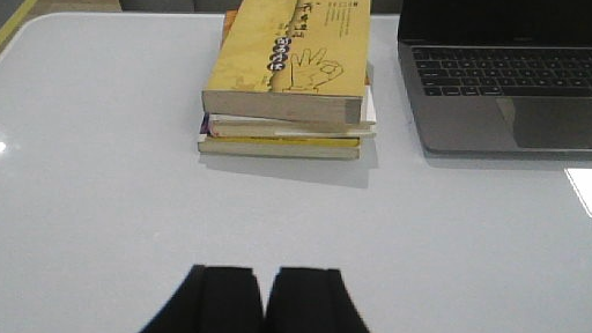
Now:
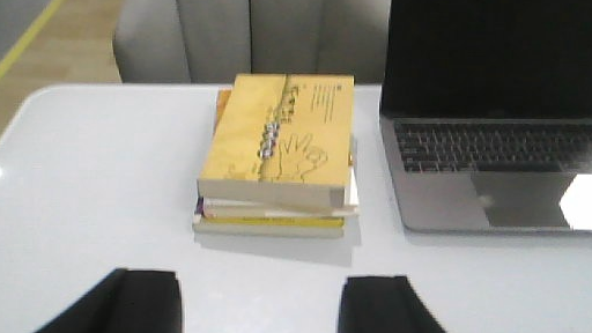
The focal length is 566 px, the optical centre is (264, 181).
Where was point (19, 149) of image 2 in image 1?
[13, 72]
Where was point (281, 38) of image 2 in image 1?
out of view
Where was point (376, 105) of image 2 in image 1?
[394, 32]
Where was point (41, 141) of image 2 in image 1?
[37, 65]
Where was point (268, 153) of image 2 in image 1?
[279, 66]
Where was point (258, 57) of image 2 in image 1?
out of view
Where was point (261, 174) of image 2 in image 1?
[272, 85]
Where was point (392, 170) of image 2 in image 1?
[411, 95]
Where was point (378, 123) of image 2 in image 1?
[396, 49]
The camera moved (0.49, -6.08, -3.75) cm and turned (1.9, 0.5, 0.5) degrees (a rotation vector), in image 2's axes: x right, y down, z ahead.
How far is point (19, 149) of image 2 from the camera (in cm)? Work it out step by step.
Same point in image 1: (13, 72)
Lens distortion: small
Corrected for the turn = (13, 72) rotated by (-1.9, -0.5, -0.5) degrees = (8, 93)
Disparity in y = 93 - 149 = -56 px
Pixels from centre = 93 - 181 = -88 px
Depth = (focal length × move down - pixels from centre × move ahead) / disparity = (566 × (-6.08) - (-88) × (-3.75)) / (-56) = (-3441.28 - 330) / (-56) = -3771.28 / (-56) = 67.3 cm
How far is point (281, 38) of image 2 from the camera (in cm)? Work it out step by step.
Same point in image 1: out of view, so can't triangulate
Depth by eye ≈ 105.2 cm
